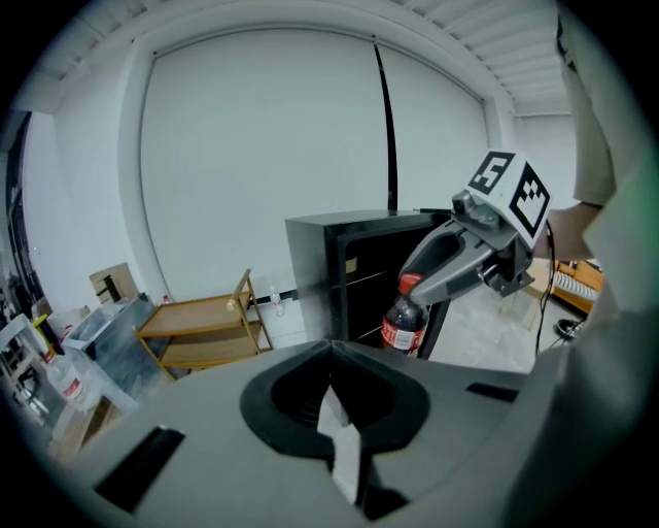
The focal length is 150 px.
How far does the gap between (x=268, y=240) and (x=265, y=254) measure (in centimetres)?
9.7

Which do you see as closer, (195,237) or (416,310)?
(416,310)

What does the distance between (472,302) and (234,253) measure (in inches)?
97.42

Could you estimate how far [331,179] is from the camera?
3.242 feet

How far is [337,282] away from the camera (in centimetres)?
28.5

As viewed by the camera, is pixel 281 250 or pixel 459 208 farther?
pixel 281 250

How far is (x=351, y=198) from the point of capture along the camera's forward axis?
3.522ft

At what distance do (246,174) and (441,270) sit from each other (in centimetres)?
108.7

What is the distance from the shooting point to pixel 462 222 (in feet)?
0.509

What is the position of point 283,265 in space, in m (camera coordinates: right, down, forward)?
(-0.330, 0.006, 1.097)

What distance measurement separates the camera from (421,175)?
1132 mm

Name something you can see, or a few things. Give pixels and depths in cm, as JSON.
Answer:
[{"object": "soda bottle", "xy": [404, 323], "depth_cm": 16.6}]

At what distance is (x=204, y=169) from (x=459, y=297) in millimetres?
2723

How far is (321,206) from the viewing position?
1.035 metres

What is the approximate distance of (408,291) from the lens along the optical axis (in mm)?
165

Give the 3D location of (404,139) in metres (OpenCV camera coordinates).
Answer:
(0.600, -1.006, 0.984)

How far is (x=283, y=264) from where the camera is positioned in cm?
109.3
